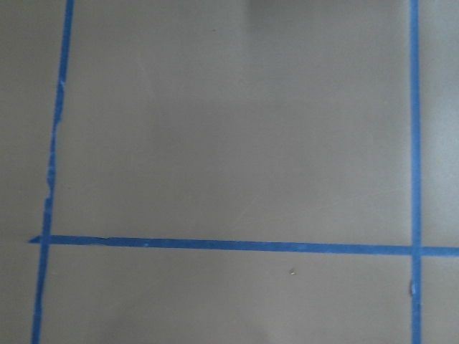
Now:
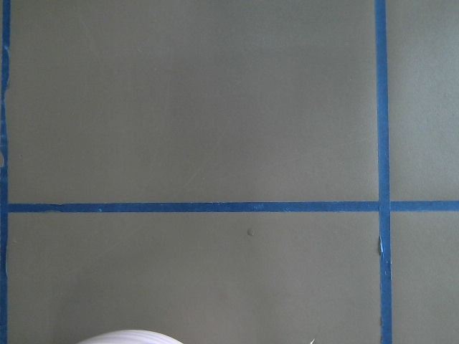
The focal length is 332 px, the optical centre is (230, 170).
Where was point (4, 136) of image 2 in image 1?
[52, 167]
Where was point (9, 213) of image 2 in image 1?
[51, 245]
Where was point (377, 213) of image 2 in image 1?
[410, 257]
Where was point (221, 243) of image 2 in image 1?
[264, 281]
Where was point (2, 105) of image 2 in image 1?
[51, 137]
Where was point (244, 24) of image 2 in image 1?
[293, 78]
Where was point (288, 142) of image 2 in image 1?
[330, 188]
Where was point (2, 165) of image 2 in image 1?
[47, 196]
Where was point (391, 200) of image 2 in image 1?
[422, 245]
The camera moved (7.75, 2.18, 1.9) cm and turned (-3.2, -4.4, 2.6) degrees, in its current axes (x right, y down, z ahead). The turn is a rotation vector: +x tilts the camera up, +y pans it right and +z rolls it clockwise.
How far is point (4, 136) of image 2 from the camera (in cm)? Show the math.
Match in image 1: (52, 167)
Lens distortion: small
Without the rotation = (52, 167) rotated by (3.2, 4.4, -2.6) degrees = (83, 156)
Disparity in x = 83 - 4 = 79 px
Pixels from centre = 83 - 230 = -147 px
Depth = (focal length * move right - pixels from centre * move ahead) / disparity = (332 * 7.75 - (-147) * 1.9) / 79 = (2573 - (-279.3)) / 79 = 2852.3 / 79 = 36.1 cm
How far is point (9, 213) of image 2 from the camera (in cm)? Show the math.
Match in image 1: (51, 245)
Lens distortion: small
Without the rotation = (51, 245) rotated by (3.2, 4.4, -2.6) degrees = (87, 230)
Disparity in x = 87 - 9 = 78 px
Pixels from centre = 87 - 230 = -143 px
Depth = (focal length * move right - pixels from centre * move ahead) / disparity = (332 * 7.75 - (-143) * 1.9) / 78 = (2573 - (-271.7)) / 78 = 2844.7 / 78 = 36.5 cm
